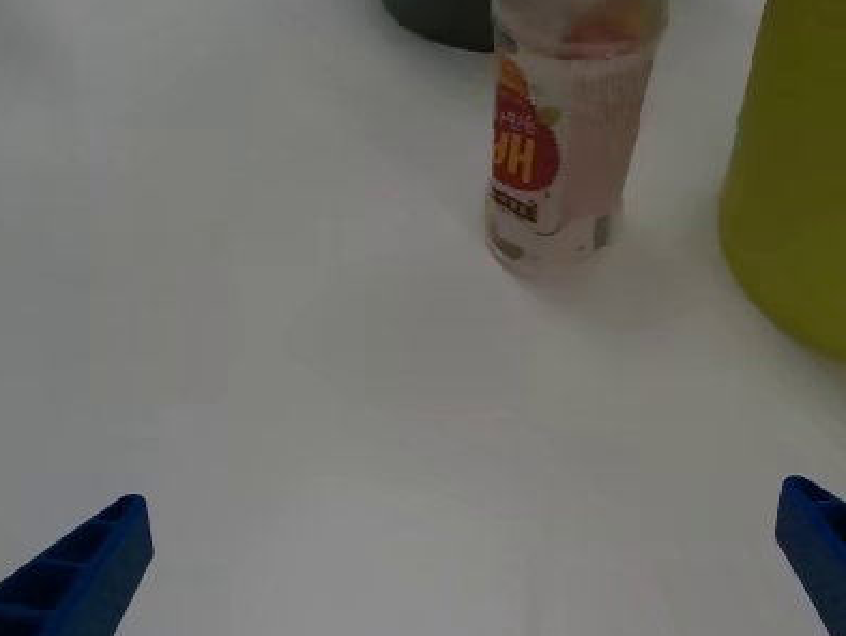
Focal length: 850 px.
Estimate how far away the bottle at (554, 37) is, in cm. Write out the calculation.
True size ≈ 5.9 cm
Endpoints: (495, 36), (656, 41)
Apparent size = √((656 - 495)² + (41 - 36)²) = 161 px
Distance = focal length × true size / apparent size = 850 × 5.9 / 161 = 31.1 cm
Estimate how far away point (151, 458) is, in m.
0.345
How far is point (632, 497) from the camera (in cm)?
34.8
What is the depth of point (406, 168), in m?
0.456
